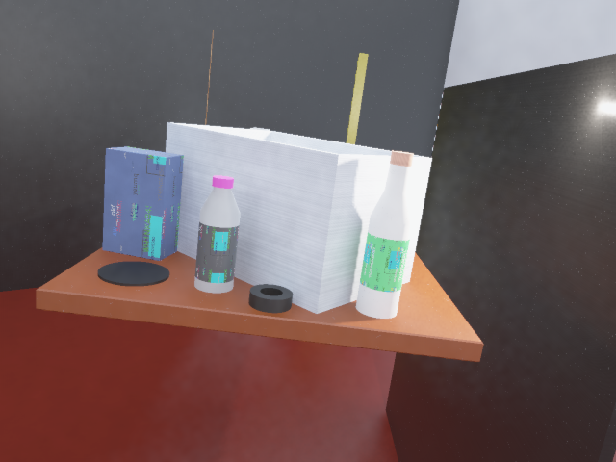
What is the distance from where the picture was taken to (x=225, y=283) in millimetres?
721

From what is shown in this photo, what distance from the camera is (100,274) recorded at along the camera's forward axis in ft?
2.359

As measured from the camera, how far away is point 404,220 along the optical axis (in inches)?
26.60

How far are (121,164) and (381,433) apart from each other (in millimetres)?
1526

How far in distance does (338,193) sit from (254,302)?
18.6cm

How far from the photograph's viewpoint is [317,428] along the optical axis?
188.2cm

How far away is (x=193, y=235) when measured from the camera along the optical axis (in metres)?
0.854

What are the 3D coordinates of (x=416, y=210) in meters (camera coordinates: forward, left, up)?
(0.839, -0.182, 0.035)

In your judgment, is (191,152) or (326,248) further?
(191,152)

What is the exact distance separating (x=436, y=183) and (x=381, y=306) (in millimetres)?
1105

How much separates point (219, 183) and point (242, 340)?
1931 mm

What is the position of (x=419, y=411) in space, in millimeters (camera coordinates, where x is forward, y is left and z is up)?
(1584, -353, -573)

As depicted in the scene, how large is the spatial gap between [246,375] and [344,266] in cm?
161.8

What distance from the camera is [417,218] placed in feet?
2.784

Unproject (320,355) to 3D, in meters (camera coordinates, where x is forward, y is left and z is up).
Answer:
(2.457, -0.059, -0.614)

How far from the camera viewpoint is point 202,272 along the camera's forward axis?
71.3 centimetres

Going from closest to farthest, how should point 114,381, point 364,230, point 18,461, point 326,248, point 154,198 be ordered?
1. point 326,248
2. point 364,230
3. point 154,198
4. point 18,461
5. point 114,381

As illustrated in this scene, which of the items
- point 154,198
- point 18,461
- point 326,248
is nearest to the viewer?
point 326,248

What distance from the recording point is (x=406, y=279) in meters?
0.875

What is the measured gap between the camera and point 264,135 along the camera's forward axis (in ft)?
3.417

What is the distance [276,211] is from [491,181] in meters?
0.706

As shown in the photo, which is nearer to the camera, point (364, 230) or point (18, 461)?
point (364, 230)
